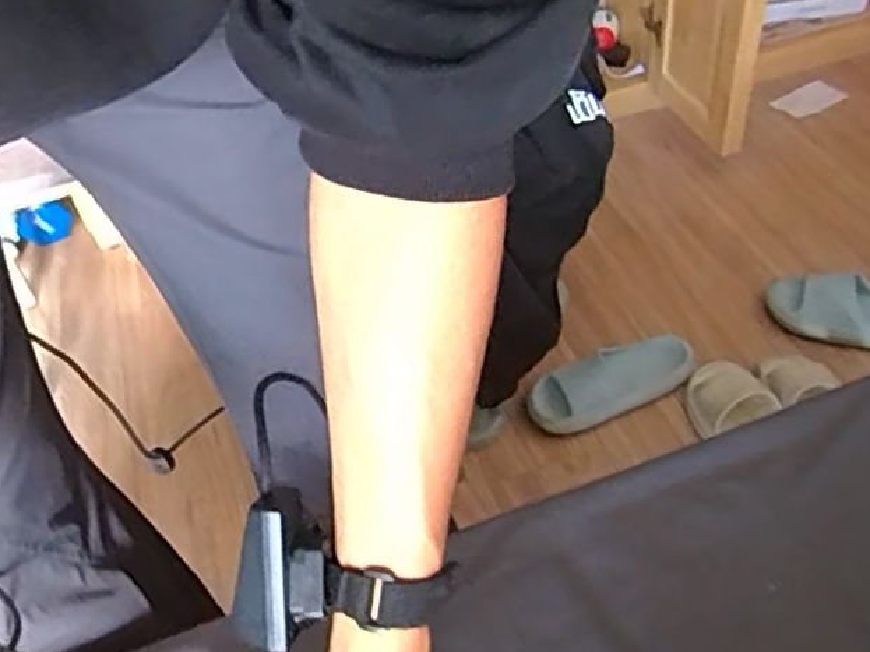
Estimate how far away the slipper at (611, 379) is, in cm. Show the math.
Opposite edges: (530, 417), (691, 348)
Actual span across the line of sight ≈ 26.3 cm
Span in pixels = √((691 - 530)² + (417 - 348)²) = 175 px
Focal length ≈ 870 px
Depth = focal length × actual span / span in pixels = 870 × 26.3 / 175 = 130.7 cm
